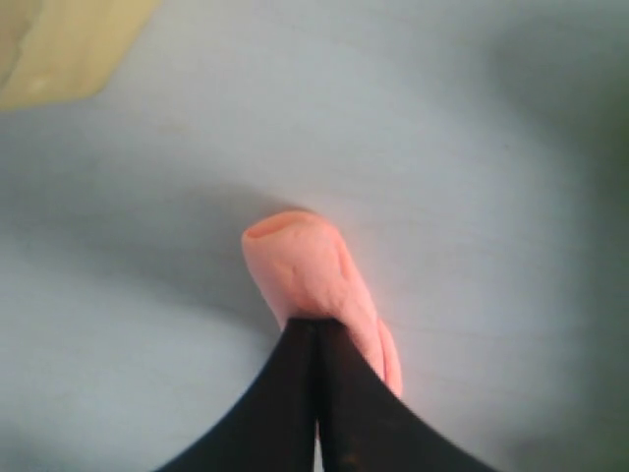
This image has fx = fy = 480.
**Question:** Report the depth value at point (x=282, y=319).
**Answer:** Roughly 4.8 inches

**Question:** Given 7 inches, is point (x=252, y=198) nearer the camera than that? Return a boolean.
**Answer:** True

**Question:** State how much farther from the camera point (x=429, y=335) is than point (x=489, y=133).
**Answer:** Roughly 0.9 inches

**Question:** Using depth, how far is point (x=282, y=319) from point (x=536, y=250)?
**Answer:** Roughly 2.4 inches

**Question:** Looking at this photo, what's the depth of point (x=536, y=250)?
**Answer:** Roughly 4.1 inches

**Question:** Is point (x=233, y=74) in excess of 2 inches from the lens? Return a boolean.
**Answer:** True

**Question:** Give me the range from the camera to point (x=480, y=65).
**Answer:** Roughly 3.6 inches

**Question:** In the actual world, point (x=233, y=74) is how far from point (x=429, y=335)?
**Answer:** Roughly 3.0 inches

